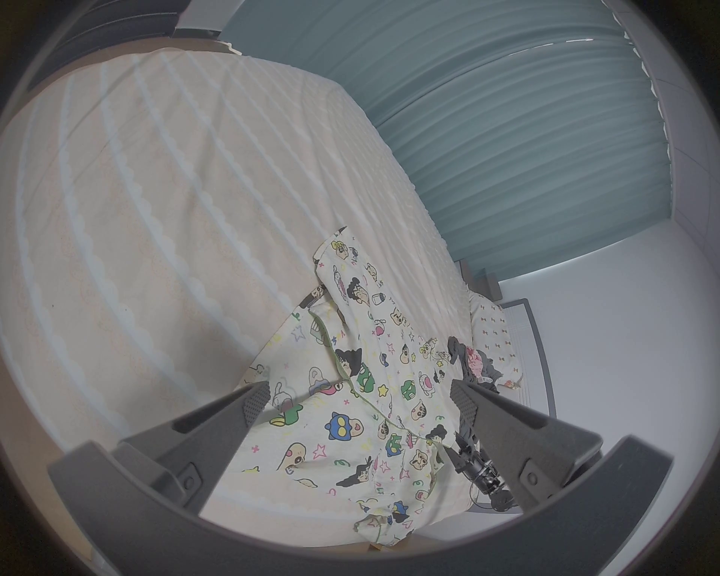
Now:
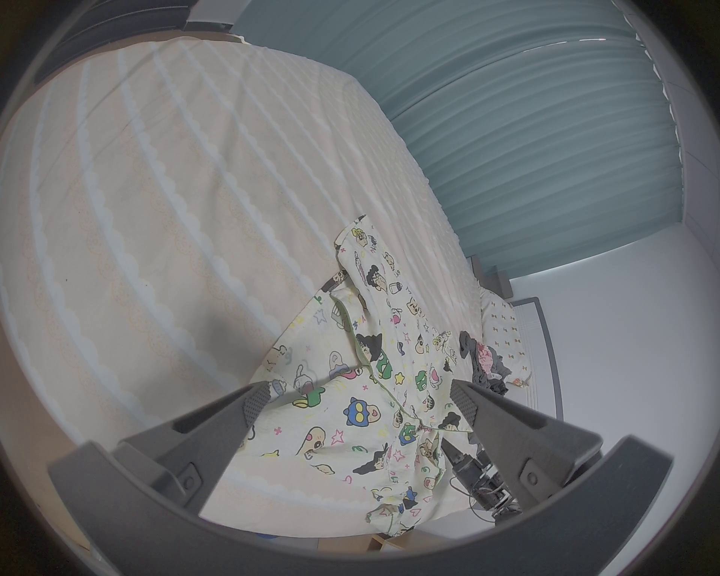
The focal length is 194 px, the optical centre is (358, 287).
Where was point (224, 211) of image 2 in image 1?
[199, 231]
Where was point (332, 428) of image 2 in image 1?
[313, 443]
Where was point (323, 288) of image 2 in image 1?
[301, 304]
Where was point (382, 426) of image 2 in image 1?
[365, 440]
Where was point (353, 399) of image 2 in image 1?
[335, 414]
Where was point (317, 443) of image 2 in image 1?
[298, 459]
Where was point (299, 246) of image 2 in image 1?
[275, 263]
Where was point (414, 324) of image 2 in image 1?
[398, 334]
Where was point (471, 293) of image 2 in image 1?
[459, 297]
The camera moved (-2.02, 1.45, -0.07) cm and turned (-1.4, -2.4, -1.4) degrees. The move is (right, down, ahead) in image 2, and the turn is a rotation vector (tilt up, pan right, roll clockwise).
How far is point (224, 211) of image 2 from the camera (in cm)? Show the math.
Match in image 1: (199, 231)
Lens distortion: too large to triangulate
Depth ≈ 18.9 cm
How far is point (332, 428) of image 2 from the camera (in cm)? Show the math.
Match in image 1: (313, 443)
Lens distortion: too large to triangulate
Depth ≈ 20.8 cm
